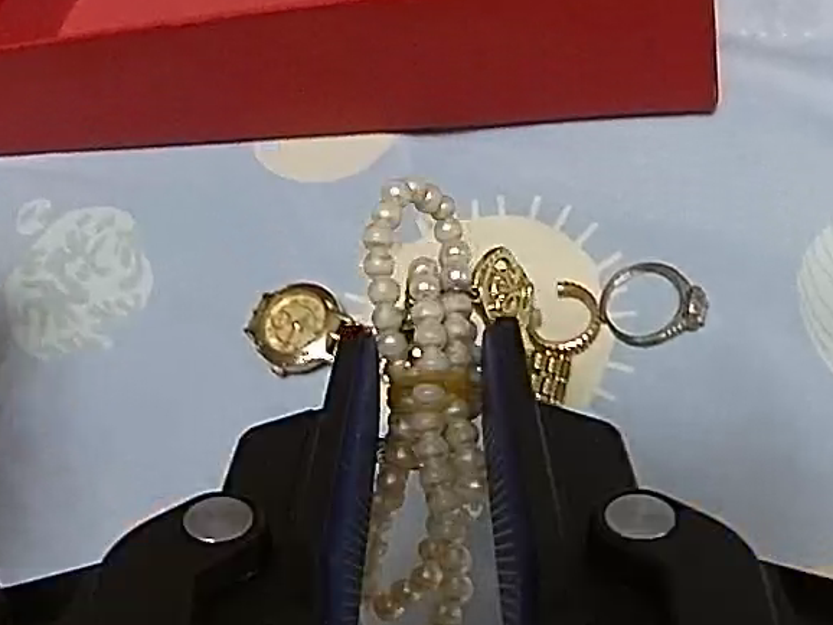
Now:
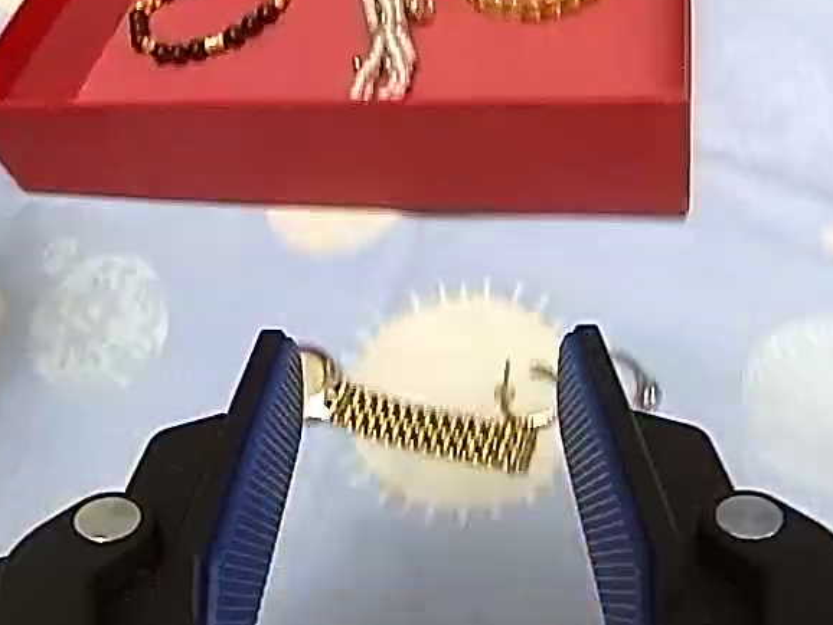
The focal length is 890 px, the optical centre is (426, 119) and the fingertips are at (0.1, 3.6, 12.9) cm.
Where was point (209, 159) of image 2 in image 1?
[189, 94]
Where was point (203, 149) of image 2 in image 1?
[182, 83]
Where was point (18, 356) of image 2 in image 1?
out of view
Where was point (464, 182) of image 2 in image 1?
[468, 94]
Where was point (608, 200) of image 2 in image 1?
[628, 101]
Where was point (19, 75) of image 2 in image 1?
out of view
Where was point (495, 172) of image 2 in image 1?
[500, 73]
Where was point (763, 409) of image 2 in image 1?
[823, 315]
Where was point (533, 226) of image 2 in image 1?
[548, 134]
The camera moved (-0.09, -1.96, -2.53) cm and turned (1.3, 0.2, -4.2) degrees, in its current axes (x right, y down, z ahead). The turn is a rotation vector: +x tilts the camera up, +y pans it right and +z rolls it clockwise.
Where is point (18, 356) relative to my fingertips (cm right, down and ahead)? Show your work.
Same point in image 1: out of view, so can't triangulate
Depth ≈ 26.1 cm
Right of the camera ≈ -13.3 cm
Down from the camera ≈ 7.7 cm
From the fingertips = (right, down, depth) - fingertips = (-13.3, 7.7, 26.1) - (0.1, 3.6, 12.9) = (-13.4, 4.1, 13.2) cm
Between the fingers? no
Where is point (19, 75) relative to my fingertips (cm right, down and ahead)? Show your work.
Same point in image 1: out of view, so can't triangulate
Depth ≈ 30.9 cm
Right of the camera ≈ -15.3 cm
Down from the camera ≈ -1.6 cm
From the fingertips = (right, down, depth) - fingertips = (-15.3, -1.6, 30.9) - (0.1, 3.6, 12.9) = (-15.4, -5.2, 18.0) cm
Between the fingers? no
